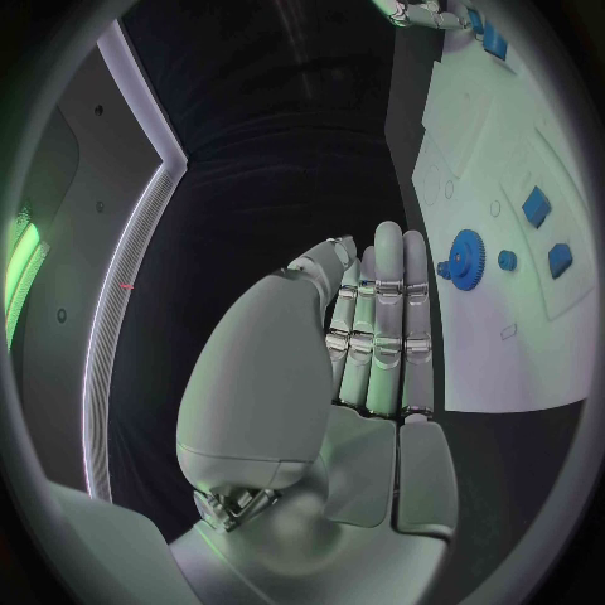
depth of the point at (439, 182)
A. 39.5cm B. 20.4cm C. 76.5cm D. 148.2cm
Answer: B. 20.4cm
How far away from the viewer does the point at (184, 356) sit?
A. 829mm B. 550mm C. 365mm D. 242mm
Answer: A. 829mm
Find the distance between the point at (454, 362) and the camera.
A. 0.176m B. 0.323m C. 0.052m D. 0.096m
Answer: A. 0.176m
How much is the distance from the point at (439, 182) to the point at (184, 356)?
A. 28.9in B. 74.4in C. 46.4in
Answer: C. 46.4in
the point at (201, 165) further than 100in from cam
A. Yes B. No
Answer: B. No
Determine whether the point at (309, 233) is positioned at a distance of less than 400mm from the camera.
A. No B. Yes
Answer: A. No
